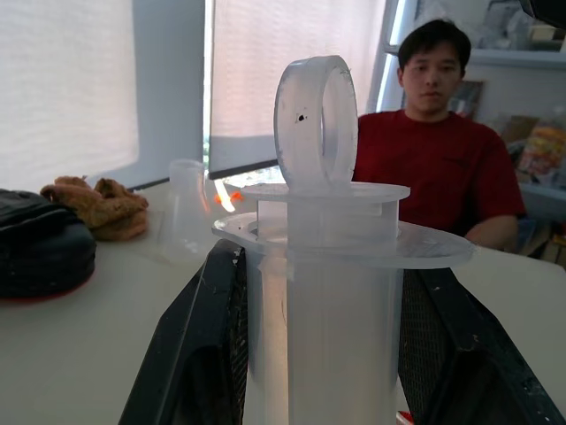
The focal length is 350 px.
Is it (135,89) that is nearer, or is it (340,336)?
(340,336)

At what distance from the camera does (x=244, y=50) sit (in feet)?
3.704

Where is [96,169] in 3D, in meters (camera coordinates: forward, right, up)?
(0.831, -0.449, 0.108)

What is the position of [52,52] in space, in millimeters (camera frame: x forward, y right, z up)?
(681, -459, 322)

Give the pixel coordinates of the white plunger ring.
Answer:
[315,119]

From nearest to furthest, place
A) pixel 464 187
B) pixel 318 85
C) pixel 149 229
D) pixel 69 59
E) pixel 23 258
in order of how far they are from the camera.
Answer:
pixel 318 85, pixel 23 258, pixel 149 229, pixel 69 59, pixel 464 187

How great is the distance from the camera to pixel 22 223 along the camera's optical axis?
369 millimetres

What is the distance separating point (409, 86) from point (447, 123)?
155 millimetres

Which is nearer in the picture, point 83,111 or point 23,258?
point 23,258

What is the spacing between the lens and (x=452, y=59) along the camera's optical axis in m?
0.925

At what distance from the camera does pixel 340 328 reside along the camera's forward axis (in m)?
0.077

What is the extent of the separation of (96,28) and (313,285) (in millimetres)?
891

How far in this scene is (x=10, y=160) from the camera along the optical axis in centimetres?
66.5

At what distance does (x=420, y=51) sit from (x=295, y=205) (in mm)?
1046

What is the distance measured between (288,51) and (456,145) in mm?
705

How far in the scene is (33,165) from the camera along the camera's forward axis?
0.704m

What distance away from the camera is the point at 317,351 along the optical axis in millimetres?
79

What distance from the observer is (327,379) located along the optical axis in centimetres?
8.1
